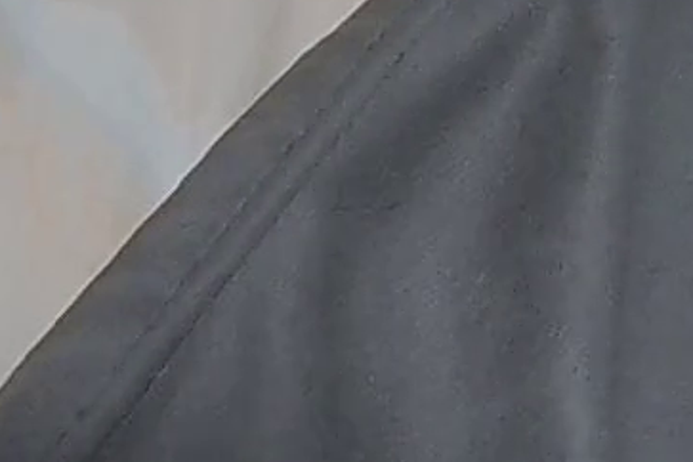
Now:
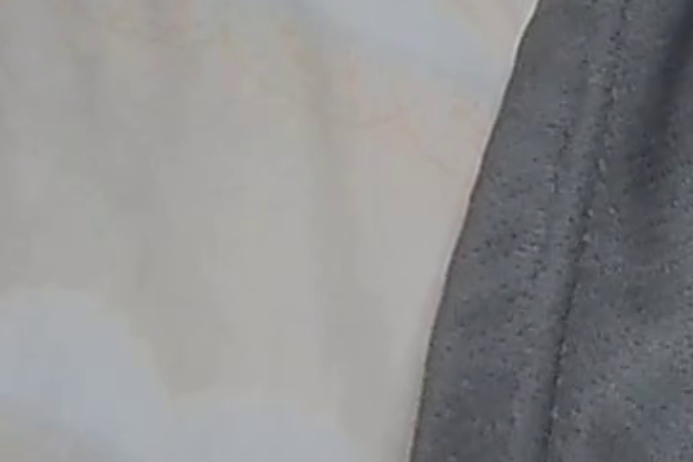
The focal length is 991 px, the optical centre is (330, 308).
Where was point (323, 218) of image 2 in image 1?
out of view
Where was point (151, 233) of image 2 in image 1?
out of view
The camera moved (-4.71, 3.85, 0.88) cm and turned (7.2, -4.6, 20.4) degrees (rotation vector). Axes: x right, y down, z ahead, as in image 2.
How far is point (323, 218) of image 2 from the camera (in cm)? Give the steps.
Same point in image 1: out of view, so can't triangulate
Depth by eye ~ 13.2 cm
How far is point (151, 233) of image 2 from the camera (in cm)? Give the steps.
Same point in image 1: out of view, so can't triangulate
Depth by eye ~ 12.5 cm
